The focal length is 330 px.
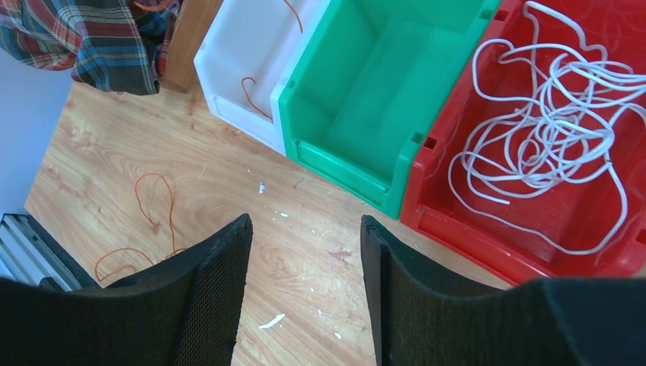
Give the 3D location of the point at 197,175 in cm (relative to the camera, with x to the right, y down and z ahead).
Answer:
(-15.2, -0.7, 40.5)

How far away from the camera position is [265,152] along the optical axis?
0.364m

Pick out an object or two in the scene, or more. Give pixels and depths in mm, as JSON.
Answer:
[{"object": "red bin", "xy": [457, 221], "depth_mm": 223}, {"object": "green bin", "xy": [381, 91], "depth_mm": 311}]

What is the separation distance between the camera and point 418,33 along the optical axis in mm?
304

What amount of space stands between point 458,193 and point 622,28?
0.141 metres

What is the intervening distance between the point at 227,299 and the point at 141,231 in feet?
1.280

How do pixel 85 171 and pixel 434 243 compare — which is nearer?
pixel 434 243

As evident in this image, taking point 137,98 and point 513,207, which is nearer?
point 513,207

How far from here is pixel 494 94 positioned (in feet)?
0.829

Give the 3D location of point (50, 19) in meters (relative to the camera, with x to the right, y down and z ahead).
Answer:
(-0.291, -0.175, 0.351)

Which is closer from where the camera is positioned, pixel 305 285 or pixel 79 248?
pixel 305 285

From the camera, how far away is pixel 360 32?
292mm

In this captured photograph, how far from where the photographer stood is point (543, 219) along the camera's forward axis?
0.234 metres

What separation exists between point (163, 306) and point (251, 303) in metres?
0.297

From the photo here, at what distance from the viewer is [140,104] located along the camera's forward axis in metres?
0.482

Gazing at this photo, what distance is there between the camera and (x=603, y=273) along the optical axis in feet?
0.549

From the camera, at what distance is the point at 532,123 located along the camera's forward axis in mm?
237

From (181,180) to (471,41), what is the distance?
355 mm
